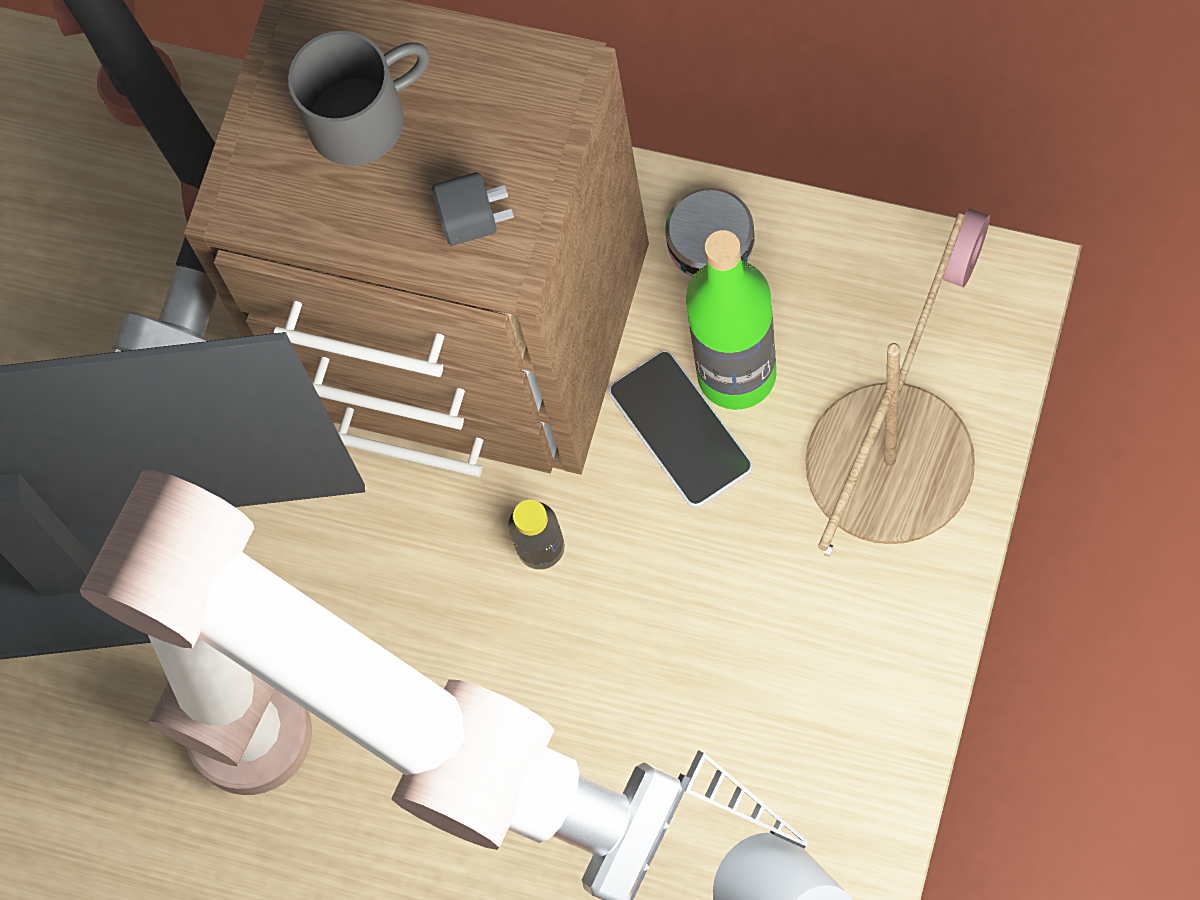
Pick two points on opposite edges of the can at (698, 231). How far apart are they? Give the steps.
Actual span ≈ 8.3 cm
Endpoints: (667, 240), (751, 217)
Apparent span = √((751 - 667)² + (240 - 217)²) = 87 px
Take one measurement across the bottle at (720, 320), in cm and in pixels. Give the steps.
Actual span ≈ 7.5 cm
Endpoints: (689, 324), (772, 315)
Apparent span = √((772 - 689)² + (324 - 315)²) = 83 px
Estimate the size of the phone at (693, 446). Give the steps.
Actual span ≈ 15.0 cm
Endpoints: (636, 368), (725, 490)
Apparent span = √((725 - 636)² + (490 - 368)²) = 151 px
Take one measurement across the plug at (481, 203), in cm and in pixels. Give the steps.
Actual span ≈ 6.0 cm
Endpoints: (439, 216), (507, 196)
Apparent span = √((507 - 439)² + (216 - 196)²) = 71 px
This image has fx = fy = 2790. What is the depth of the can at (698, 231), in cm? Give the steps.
Depth = focal length × actual span / apparent span = 2790 × 8.3 / 87 = 266.2 cm
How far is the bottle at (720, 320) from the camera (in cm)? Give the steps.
Depth = focal length × actual span / apparent span = 2790 × 7.5 / 83 = 252.1 cm
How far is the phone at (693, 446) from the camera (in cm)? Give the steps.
Depth = focal length × actual span / apparent span = 2790 × 15.0 / 151 = 277.2 cm
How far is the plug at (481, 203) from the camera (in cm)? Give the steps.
Depth = focal length × actual span / apparent span = 2790 × 6.0 / 71 = 235.8 cm
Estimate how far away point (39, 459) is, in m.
2.368
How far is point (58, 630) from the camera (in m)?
2.626
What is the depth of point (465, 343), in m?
2.342
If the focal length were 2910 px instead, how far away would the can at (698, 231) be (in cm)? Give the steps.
Depth = focal length × actual span / apparent span = 2910 × 8.3 / 87 = 277.6 cm
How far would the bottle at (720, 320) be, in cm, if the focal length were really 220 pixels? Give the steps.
Depth = focal length × actual span / apparent span = 220 × 7.5 / 83 = 19.9 cm
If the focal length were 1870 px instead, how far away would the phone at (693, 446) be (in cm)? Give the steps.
Depth = focal length × actual span / apparent span = 1870 × 15.0 / 151 = 185.8 cm
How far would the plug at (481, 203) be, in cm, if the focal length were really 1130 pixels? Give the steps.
Depth = focal length × actual span / apparent span = 1130 × 6.0 / 71 = 95.5 cm
